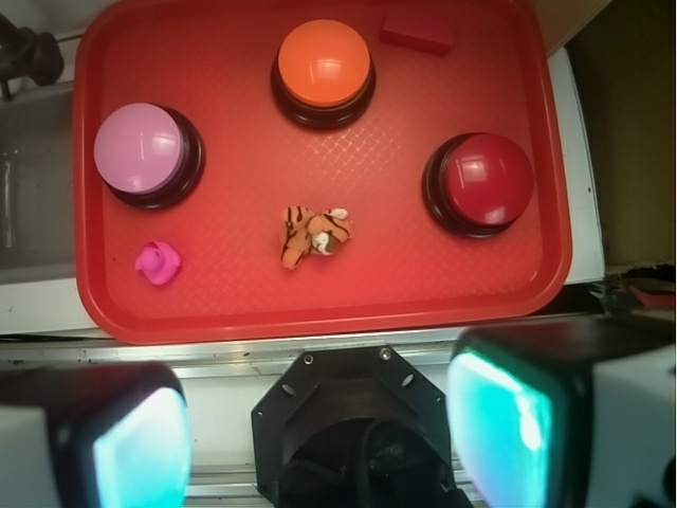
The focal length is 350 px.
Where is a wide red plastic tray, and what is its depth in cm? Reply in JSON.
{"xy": [196, 57], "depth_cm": 28.8}
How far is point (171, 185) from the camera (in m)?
0.26
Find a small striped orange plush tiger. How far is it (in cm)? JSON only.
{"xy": [309, 232], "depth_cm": 25.3}
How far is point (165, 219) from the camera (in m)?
0.28
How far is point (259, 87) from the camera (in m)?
0.29
